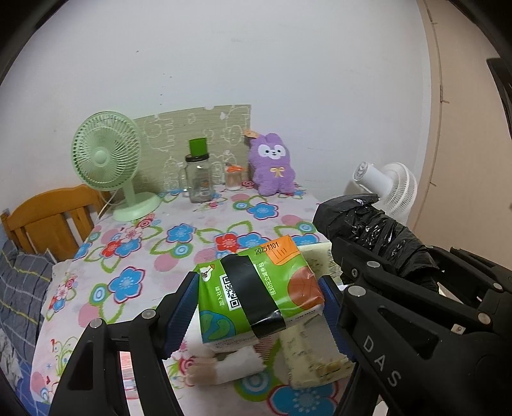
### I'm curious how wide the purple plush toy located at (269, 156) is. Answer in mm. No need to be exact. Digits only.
128

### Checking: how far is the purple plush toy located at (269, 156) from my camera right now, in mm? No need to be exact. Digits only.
592

